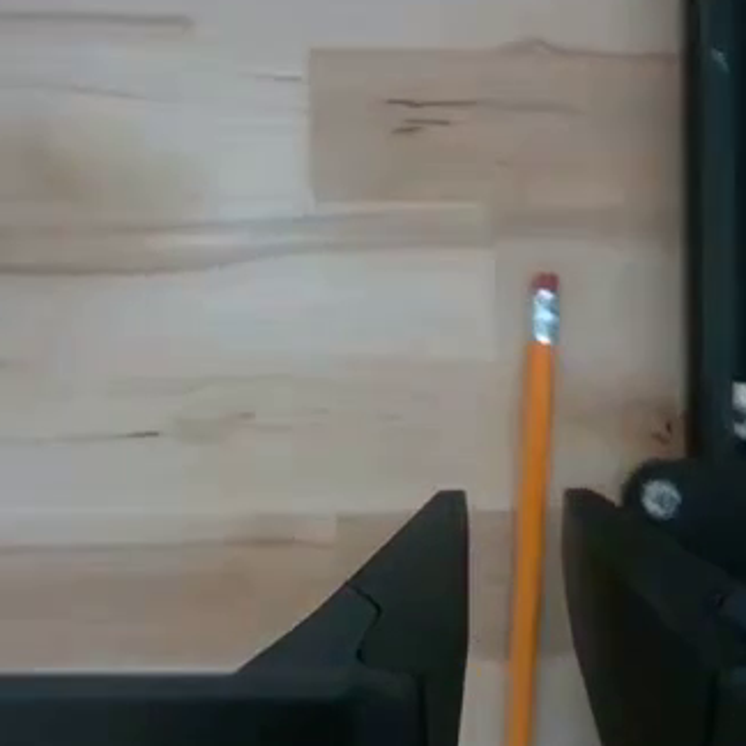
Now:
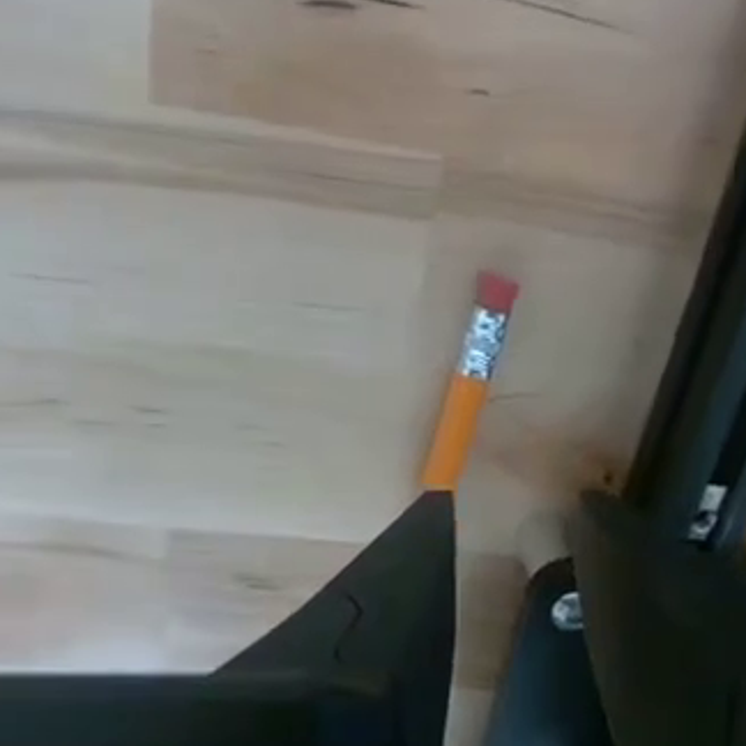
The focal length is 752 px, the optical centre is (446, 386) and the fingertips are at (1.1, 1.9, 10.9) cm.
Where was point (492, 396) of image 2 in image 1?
[562, 367]
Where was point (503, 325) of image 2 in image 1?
[556, 301]
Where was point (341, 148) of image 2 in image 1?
[426, 210]
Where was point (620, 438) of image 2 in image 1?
[668, 394]
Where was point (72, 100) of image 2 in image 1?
[266, 207]
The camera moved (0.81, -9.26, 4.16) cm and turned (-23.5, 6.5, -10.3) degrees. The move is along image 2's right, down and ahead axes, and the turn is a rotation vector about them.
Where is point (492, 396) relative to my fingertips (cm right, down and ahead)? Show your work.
Match in image 1: (562, 367)
Lens distortion: small
Corrected for the turn = (562, 367) rotated by (23.5, -6.5, 10.3) degrees = (513, 56)
Shift in y = 56 - 396 = -340 px
Pixels from centre = 56 - 386 = -330 px
Depth = (focal length * move down - pixels from centre * move ahead) / shift = (752 * (-9.26) - (-330) * 4.16) / (-340) = (-6963.52 - (-1372.8)) / (-340) = -5590.72 / (-340) = 16.4 cm
Right of the camera = (x - centre x) * depth / focal length = (492 - 446) * 16.4 / 752 = 1.0 cm
Down from the camera = (y - centre y) * depth / focal length = (396 - 386) * 16.4 / 752 = 0.2 cm
From the fingertips = (right, down, depth) - fingertips = (1.0, 0.2, 16.4) - (1.1, 1.9, 10.9) = (-0.1, -1.7, 5.5) cm
Between the fingers? no
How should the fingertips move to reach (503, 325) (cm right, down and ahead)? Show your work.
Match in image 1: (556, 301)
Lens distortion: small
Corrected for the turn = (556, 301) rotated by (23.5, -6.5, 10.3) degrees = (524, -25)
Shift in y = -25 - 325 = -350 px
Pixels from centre = -25 - 386 = -411 px
Depth = (focal length * move down - pixels from centre * move ahead) / shift = (752 * (-9.26) - (-411) * 4.16) / (-350) = (-6963.52 - (-1709.76)) / (-350) = -5253.76 / (-350) = 15.0 cm
Right of the camera = (x - centre x) * depth / focal length = (503 - 446) * 15.0 / 752 = 1.1 cm
Down from the camera = (y - centre y) * depth / focal length = (325 - 386) * 15.0 / 752 = -1.2 cm
From the fingertips = (right, down, depth) - fingertips = (1.1, -1.2, 15.0) - (1.1, 1.9, 10.9) = (0.0, -3.1, 4.1) cm
Between the fingers? no
